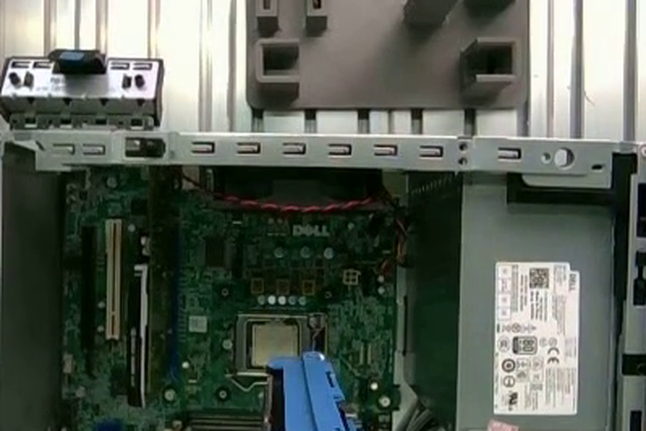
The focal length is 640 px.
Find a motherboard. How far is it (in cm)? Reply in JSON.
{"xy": [199, 281], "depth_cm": 46.7}
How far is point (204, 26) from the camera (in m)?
0.48
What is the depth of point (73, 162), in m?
0.31
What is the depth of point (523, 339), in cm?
32.4
